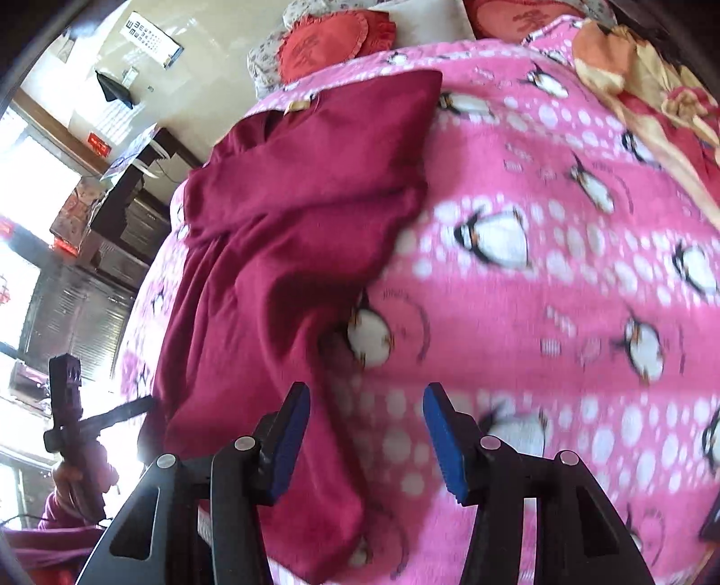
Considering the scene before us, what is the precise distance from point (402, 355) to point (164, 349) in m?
0.29

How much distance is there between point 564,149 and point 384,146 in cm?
16.6

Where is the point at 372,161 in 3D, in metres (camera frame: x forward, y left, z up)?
(0.207, -0.009, 0.134)

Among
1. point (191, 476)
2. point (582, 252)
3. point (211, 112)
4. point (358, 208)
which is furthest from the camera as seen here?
point (211, 112)

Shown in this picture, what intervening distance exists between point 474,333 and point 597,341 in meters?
0.09

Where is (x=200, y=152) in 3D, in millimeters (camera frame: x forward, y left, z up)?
(1392, 1090, 1133)

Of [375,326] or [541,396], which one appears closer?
[541,396]

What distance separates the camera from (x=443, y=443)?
85mm

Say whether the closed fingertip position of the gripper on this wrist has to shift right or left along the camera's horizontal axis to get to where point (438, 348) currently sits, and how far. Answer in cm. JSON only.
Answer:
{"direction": "right", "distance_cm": 4.5}

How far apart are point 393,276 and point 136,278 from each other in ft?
7.98

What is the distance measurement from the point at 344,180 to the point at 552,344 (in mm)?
198

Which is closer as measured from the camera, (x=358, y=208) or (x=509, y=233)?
(x=509, y=233)

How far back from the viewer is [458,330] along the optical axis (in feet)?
0.53

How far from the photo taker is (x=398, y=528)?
13.3cm

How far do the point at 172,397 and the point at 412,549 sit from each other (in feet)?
0.96

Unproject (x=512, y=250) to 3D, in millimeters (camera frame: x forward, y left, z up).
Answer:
(163, -101, 47)

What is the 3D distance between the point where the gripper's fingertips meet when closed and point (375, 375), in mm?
45

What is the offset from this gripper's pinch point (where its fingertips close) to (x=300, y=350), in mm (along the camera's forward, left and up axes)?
(40, 39, 17)

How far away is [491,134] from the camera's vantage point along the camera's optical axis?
174mm

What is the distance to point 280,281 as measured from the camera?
0.618 feet

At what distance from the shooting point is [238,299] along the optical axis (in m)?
0.26

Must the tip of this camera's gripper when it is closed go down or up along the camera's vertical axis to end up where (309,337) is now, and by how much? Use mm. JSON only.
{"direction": "up", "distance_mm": 25}

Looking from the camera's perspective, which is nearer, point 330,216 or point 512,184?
point 512,184

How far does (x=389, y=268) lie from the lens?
0.20 metres

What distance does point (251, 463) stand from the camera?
6.8cm

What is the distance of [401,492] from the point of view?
0.14m

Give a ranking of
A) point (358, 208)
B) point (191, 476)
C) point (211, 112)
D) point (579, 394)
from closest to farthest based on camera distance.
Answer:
point (191, 476) → point (579, 394) → point (358, 208) → point (211, 112)
